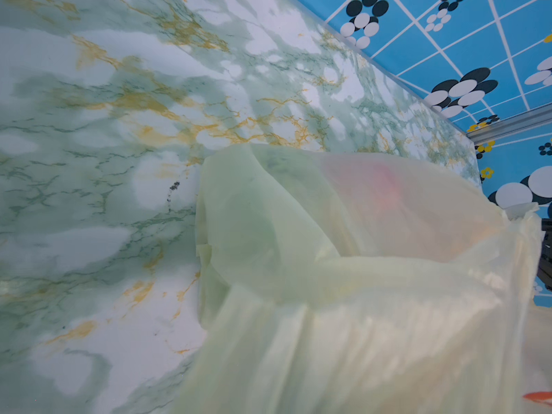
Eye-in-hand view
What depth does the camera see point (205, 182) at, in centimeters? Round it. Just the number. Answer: 20
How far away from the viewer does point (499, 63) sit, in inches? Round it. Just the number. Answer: 17
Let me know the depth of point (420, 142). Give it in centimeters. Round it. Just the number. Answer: 45
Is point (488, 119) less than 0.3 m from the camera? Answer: No.
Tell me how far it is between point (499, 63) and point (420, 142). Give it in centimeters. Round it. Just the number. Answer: 22
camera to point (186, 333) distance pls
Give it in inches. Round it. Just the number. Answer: 7
